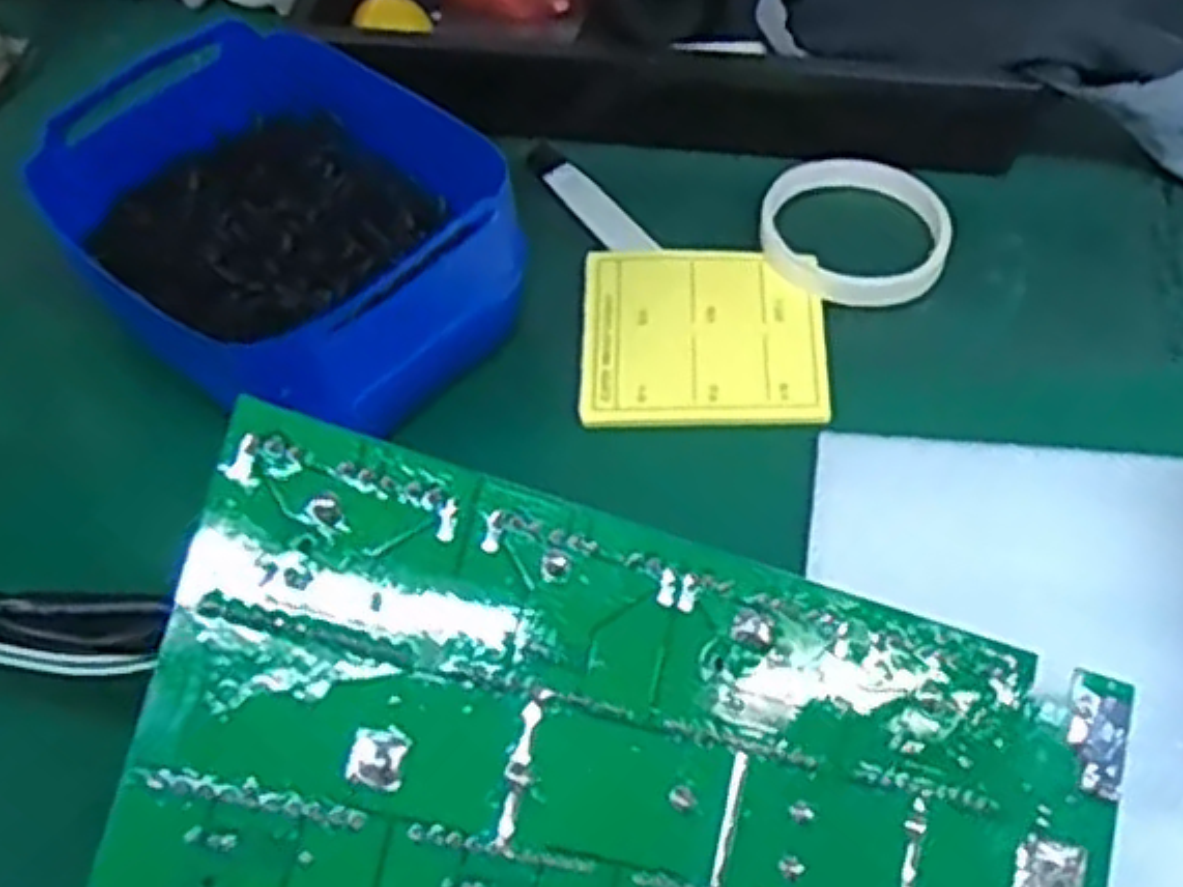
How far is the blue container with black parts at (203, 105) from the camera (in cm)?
52.5
